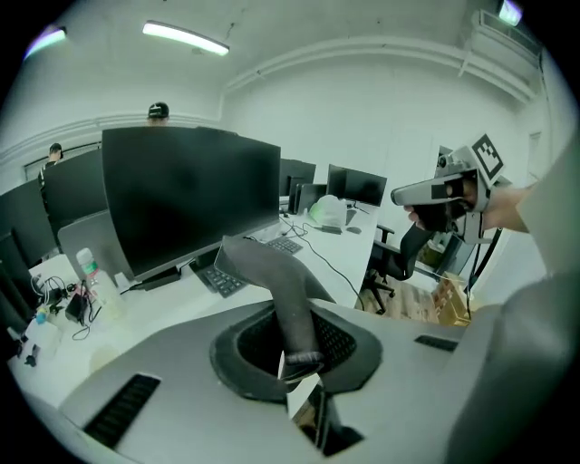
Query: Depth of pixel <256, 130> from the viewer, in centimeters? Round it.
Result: About 230 centimeters from the camera.
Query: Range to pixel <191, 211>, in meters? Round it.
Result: Pixel <191, 211> sits about 0.29 meters away.
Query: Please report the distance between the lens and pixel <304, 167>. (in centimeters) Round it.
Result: Roughly 119 centimeters from the viewpoint.
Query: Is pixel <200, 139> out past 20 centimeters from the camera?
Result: yes
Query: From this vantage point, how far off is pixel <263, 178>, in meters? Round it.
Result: The depth is 0.47 meters.
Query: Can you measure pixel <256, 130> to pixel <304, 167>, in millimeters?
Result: 1981 millimeters
